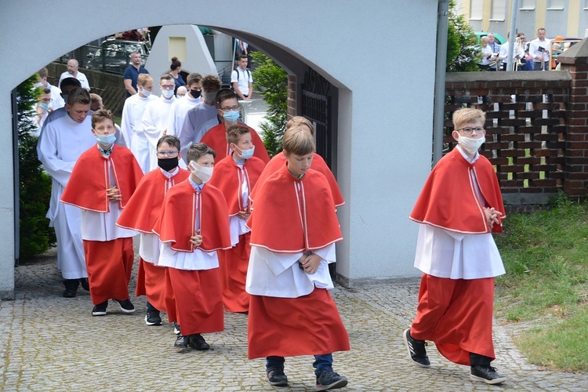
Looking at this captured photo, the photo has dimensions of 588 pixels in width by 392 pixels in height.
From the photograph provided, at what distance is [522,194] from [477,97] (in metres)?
1.28

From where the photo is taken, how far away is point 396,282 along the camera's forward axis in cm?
952

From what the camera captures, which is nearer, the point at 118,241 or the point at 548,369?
the point at 548,369

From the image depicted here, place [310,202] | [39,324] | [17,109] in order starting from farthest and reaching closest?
[17,109] → [39,324] → [310,202]

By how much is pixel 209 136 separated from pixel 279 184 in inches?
131

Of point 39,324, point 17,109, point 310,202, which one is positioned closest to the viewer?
point 310,202

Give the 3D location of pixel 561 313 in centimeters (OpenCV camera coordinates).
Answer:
(223, 98, 784)

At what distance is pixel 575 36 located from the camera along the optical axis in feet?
151

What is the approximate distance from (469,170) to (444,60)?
10.7 feet

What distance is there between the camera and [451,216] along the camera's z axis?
641 centimetres

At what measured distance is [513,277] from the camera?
30.1ft

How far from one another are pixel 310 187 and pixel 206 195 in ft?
4.57

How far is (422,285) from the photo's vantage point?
6656 millimetres

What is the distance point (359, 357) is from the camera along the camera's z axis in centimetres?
701

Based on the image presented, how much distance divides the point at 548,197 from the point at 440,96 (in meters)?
2.33

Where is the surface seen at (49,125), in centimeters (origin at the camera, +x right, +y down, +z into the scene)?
(-244, -71, 940)

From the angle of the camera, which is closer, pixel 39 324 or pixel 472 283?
pixel 472 283

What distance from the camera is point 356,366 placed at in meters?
6.75

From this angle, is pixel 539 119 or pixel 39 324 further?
pixel 539 119

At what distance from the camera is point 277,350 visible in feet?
20.0

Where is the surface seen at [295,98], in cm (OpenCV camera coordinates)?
(2, -121, 1172)

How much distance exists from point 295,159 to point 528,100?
563cm

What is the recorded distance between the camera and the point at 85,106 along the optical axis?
939 cm
